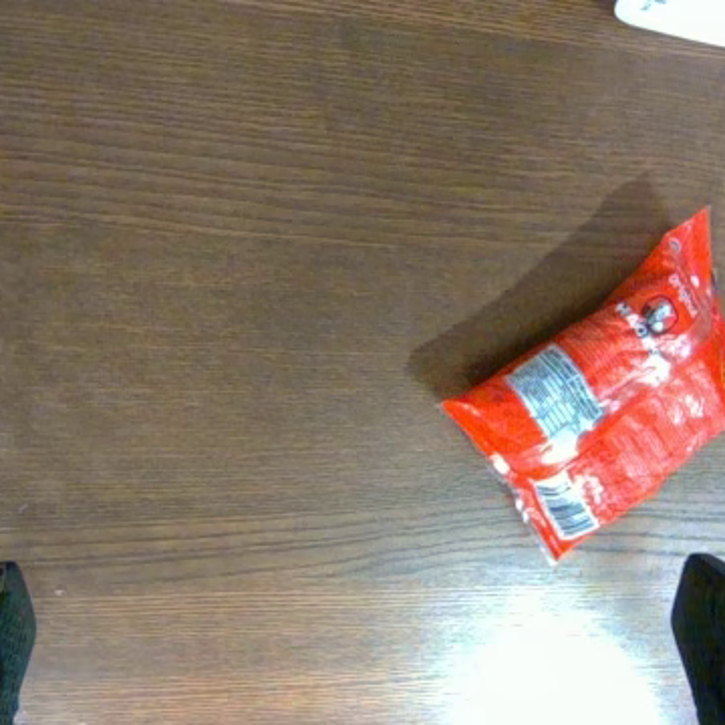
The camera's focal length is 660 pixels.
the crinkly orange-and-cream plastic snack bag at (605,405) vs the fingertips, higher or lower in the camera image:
Higher.
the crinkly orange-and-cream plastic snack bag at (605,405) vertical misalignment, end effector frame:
8.3 cm down.
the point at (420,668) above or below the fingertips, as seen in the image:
Below.
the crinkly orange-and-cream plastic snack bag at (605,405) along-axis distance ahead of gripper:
20.1 cm.
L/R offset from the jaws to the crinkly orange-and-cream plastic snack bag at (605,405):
11.7 cm to the right.
